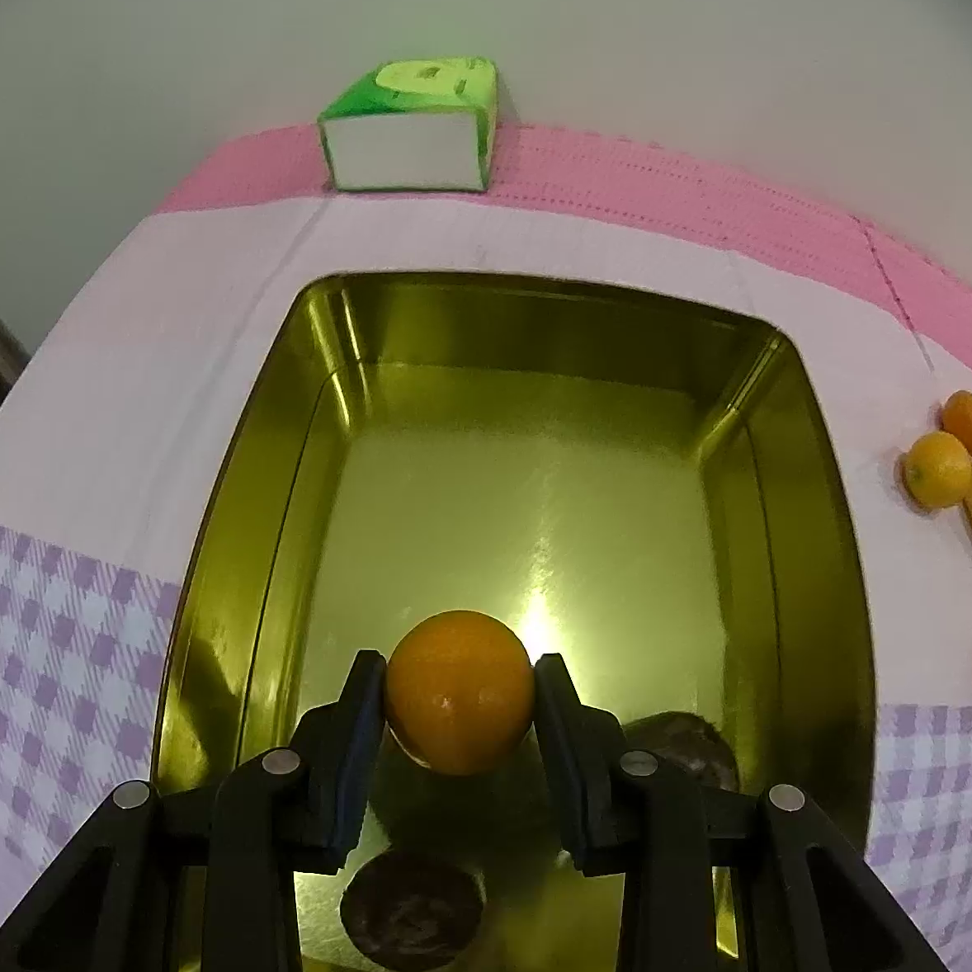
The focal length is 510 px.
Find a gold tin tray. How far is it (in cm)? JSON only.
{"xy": [257, 471], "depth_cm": 13.7}
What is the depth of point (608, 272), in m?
0.22
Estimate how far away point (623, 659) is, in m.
0.15
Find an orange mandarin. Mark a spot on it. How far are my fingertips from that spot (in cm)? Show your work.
Where the fingertips would meet: at (455, 665), depth ≈ 13.1 cm
Orange mandarin: at (460, 690), depth ≈ 10.1 cm
Forward = object depth - fingertip depth = 10.1 - 13.1 = -3.0 cm
Right of the fingertips ≈ 0.1 cm
Down from the fingertips ≈ -0.3 cm
Total distance = √(forward² + right² + down²) = √((-3.0)² + 0.1² + (-0.3)²) = 3.0 cm
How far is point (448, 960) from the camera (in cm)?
9.5
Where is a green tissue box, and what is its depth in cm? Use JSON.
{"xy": [409, 128], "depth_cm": 21.3}
